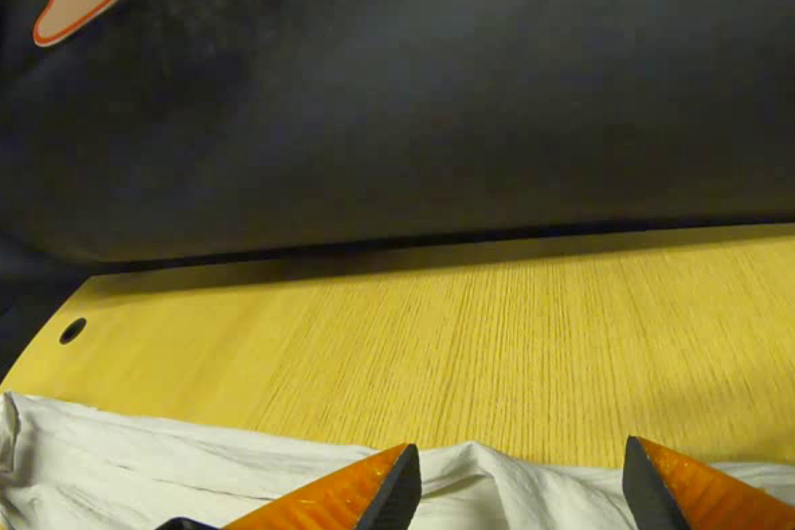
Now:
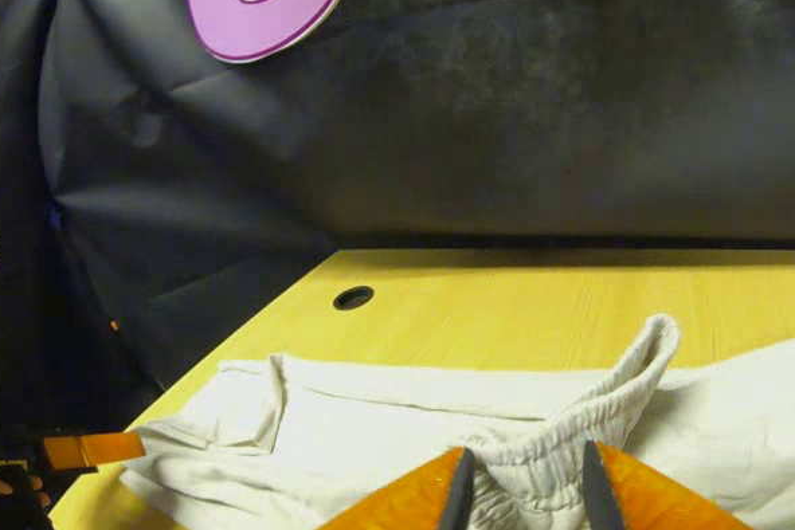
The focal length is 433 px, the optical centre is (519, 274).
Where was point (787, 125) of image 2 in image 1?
[369, 91]
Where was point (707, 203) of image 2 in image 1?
[301, 212]
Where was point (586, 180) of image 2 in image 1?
[181, 204]
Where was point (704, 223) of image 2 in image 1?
[312, 236]
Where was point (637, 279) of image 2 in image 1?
[251, 310]
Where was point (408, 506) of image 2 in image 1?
on the gripper
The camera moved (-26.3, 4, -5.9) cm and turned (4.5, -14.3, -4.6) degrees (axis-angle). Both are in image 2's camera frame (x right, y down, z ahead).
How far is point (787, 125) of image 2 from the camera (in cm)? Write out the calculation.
Same point in image 1: (369, 91)
Lens distortion: too large to triangulate
Estimated depth: about 31.5 cm
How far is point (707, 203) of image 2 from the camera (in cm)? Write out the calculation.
Same point in image 1: (301, 212)
Lens distortion: too large to triangulate
Estimated depth: about 38.6 cm
